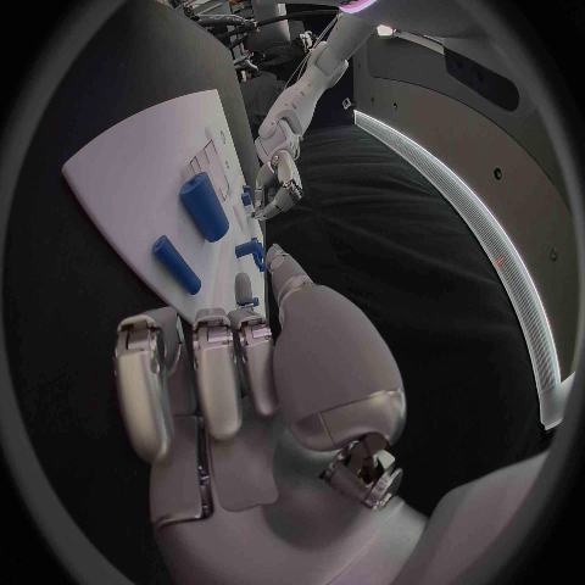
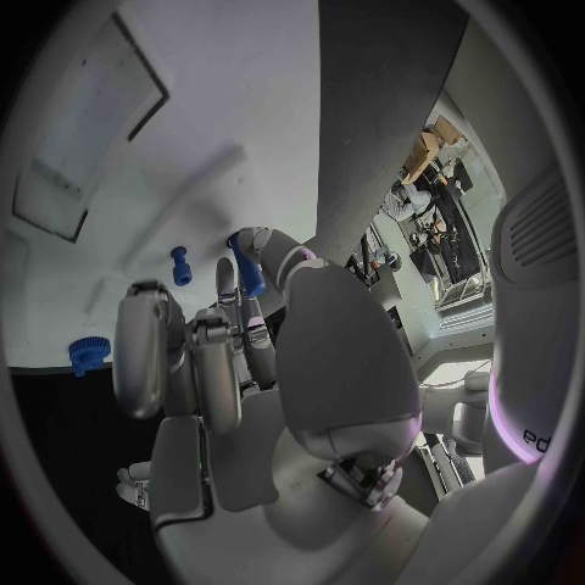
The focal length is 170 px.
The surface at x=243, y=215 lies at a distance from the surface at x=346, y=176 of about 4.6 inches.
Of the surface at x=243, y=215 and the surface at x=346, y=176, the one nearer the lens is the surface at x=243, y=215.
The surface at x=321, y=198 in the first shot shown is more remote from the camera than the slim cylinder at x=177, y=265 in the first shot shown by 37.7 inches.
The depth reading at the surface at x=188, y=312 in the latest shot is 7.9 inches.
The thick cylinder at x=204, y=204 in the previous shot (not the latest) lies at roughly 5.5 inches from the camera.
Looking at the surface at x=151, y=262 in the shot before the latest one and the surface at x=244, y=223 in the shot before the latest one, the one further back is the surface at x=244, y=223 in the shot before the latest one.
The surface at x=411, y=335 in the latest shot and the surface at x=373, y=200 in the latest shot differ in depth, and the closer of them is the surface at x=373, y=200 in the latest shot.
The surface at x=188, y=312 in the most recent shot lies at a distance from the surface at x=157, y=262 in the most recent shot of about 4.7 inches.
